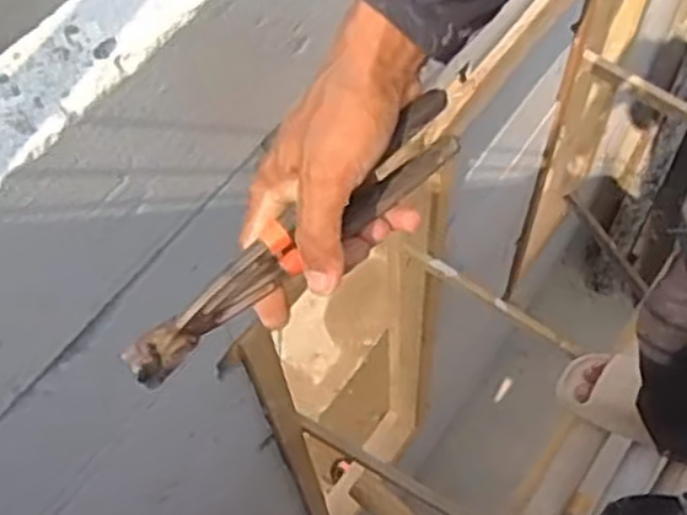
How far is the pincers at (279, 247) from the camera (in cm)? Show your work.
Opposite edges: (132, 375), (447, 103)
True size ≈ 22.7 cm
Size in pixels = sqrt((447 - 132)^2 + (375 - 103)^2) = 416 px
Focal length ≈ 840 px
Distance = focal length * true size / size in pixels = 840 * 22.7 / 416 = 45.8 cm
